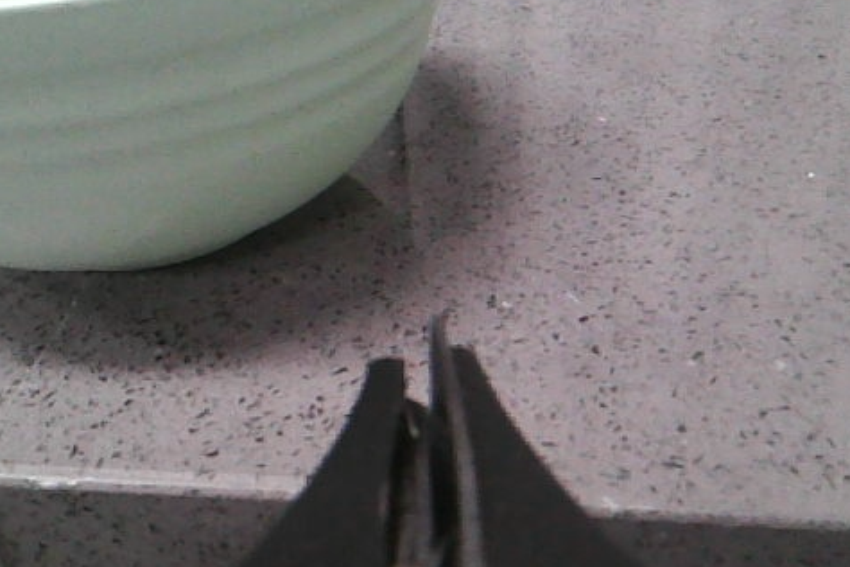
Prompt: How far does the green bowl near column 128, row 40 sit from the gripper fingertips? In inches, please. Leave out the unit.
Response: 3.6

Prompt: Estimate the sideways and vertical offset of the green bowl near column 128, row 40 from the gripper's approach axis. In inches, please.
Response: left by 2.1; up by 1.5

